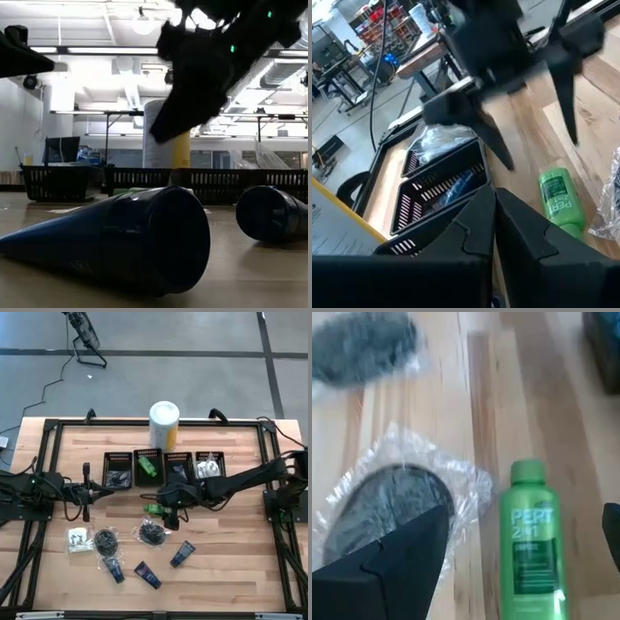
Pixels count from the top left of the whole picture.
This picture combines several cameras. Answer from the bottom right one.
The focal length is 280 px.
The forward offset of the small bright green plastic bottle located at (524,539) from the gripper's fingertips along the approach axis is 0.042 meters.
